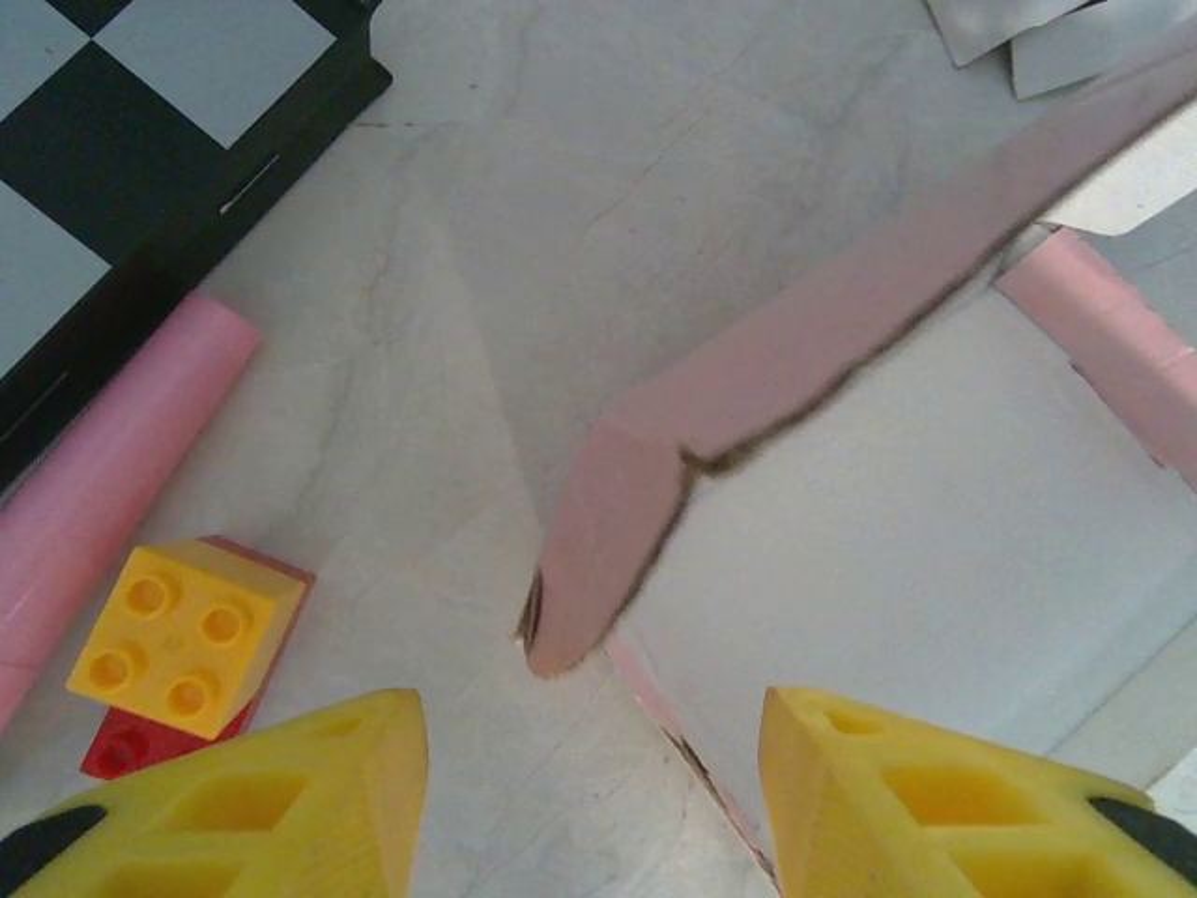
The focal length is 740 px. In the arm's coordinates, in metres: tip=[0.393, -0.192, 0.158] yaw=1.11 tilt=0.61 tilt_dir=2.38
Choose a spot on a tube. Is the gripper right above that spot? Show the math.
Tube: at (103, 487)
Where the gripper would land: (502, 620)
Offset right in the picture ≈ -0.102 m
Offset up in the picture ≈ 0.037 m
Picture right, in the arm's axes = (cos(yaw), sin(yaw)) = (cos(1.11), sin(1.11)) = (0.445, 0.896)
Picture up, in the arm's axes = (-sin(yaw), cos(yaw)) = (-0.896, 0.445)
Move = offset right · picture right + offset up · picture up = -0.102 · (0.445, 0.896) + 0.037 · (-0.896, 0.445) = (-0.079, -0.075) m
Target = tip + move = (0.393, -0.192) + (-0.079, -0.075) = (0.314, -0.267) m
Length of the move = √((-0.079)² + (-0.075)²) = 0.109 m
Lined up (within 0.02 m)? 0.109 ≥ 0.02, so no
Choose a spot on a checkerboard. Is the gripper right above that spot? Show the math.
Checkerboard: at (150, 167)
Where the gripper would land: (502, 620)
Offset right in the picture ≈ -0.090 m
Offset up in the picture ≈ 0.114 m
Picture right, in the arm's axes = (cos(yaw), sin(yaw)) = (cos(1.11), sin(1.11)) = (0.445, 0.896)
Picture up, in the arm's axes = (-sin(yaw), cos(yaw)) = (-0.896, 0.445)
Move = offset right · picture right + offset up · picture up = -0.090 · (0.445, 0.896) + 0.114 · (-0.896, 0.445) = (-0.142, -0.030) m
Target = tip + move = (0.393, -0.192) + (-0.142, -0.030) = (0.251, -0.222) m
Length of the move = √((-0.142)² + (-0.030)²) = 0.145 m
Lined up (within 0.02 m)? 0.145 ≥ 0.02, so no
